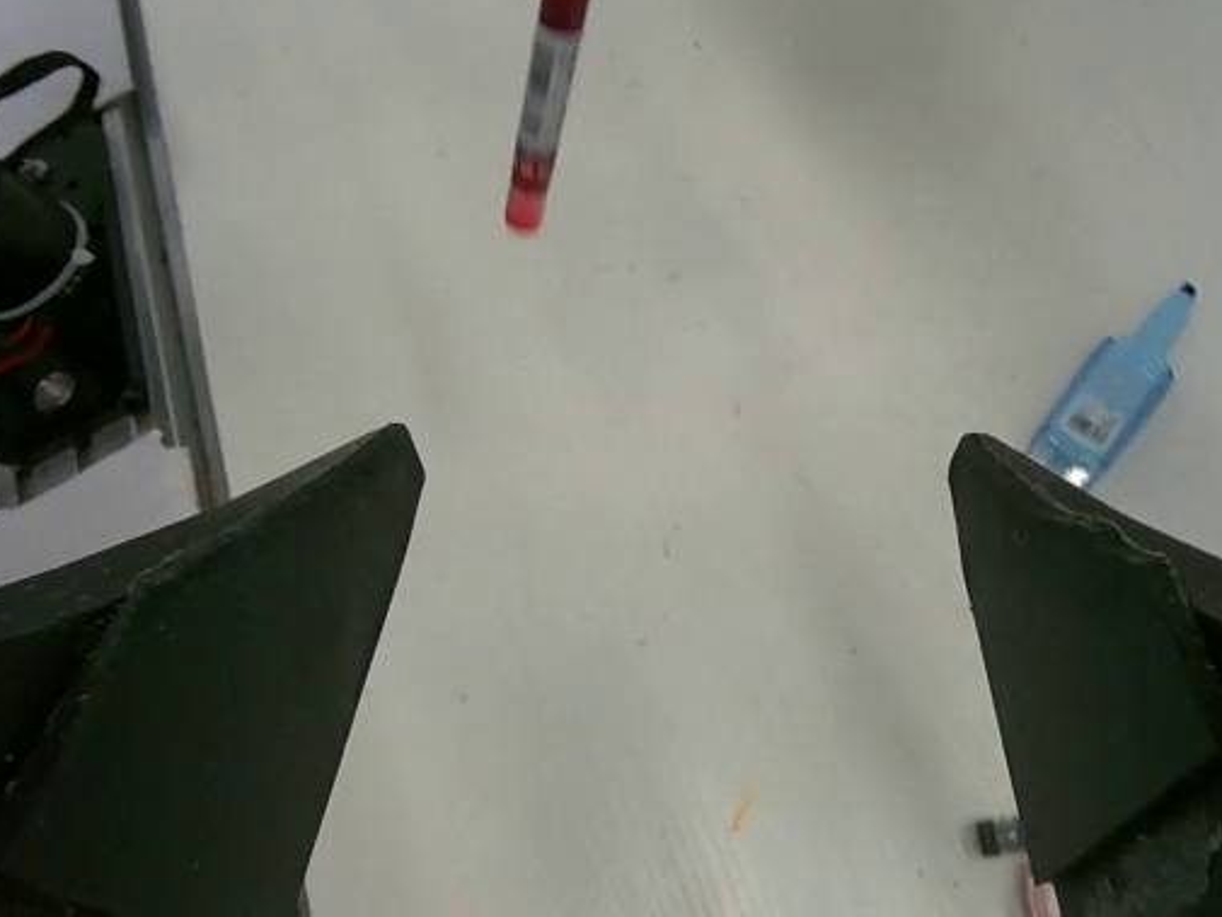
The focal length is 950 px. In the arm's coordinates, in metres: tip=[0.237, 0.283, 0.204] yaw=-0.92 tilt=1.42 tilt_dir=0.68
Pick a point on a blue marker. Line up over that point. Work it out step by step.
Blue marker: at (1121, 383)
Spot straight below the gripper: (819, 684)
Error right in the image ≈ 0.107 m
Error up in the image ≈ 0.088 m
Image right, in the arm's axes = (cos(yaw), sin(yaw)) = (cos(-0.92), sin(-0.92)) = (0.606, -0.796)
Image up, in the arm's axes = (-sin(yaw), cos(yaw)) = (0.796, 0.606)
Move = error right · image right + error up · image up = 0.107 · (0.606, -0.796) + 0.088 · (0.796, 0.606) = (0.135, -0.032) m
Target = tip + move = (0.237, 0.283) + (0.135, -0.032) = (0.372, 0.251) m
Length of the move = √(0.135² + (-0.032)²) = 0.139 m
Lined up before moving (within 0.02 m)? 0.139 ≥ 0.02, so no
